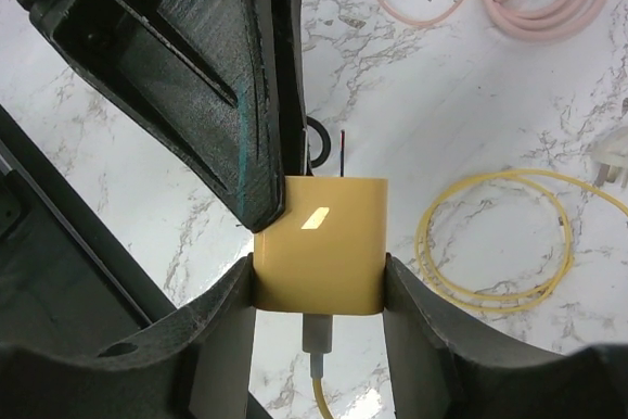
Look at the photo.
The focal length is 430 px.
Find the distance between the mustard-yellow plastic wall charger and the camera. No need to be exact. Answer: approximately 13 centimeters
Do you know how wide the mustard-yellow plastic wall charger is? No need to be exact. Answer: approximately 4 centimeters
